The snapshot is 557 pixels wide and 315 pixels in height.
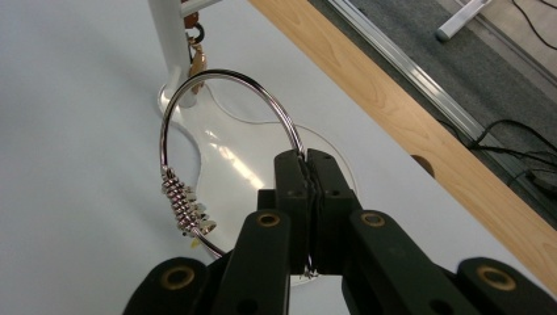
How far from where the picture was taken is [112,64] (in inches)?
12.23

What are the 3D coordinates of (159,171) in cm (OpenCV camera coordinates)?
(-11.9, 1.3, 28.7)

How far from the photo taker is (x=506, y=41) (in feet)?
4.570

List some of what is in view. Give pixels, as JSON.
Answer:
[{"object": "thin shiny ring", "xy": [195, 82]}]

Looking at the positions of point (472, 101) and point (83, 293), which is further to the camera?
point (472, 101)

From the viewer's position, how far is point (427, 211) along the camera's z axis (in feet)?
1.074

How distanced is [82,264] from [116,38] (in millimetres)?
241

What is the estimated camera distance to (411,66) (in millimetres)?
1219

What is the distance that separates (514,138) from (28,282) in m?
1.588

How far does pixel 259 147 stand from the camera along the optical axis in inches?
11.91

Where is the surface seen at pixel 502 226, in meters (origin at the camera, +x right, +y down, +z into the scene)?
(0.291, 0.088, 0.365)

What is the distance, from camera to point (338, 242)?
8.2 centimetres

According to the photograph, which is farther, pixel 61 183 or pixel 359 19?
pixel 359 19

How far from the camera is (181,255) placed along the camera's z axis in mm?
269

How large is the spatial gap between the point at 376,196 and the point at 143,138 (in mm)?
259

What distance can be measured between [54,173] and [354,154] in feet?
1.012

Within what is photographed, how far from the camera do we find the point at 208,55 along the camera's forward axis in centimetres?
33.5
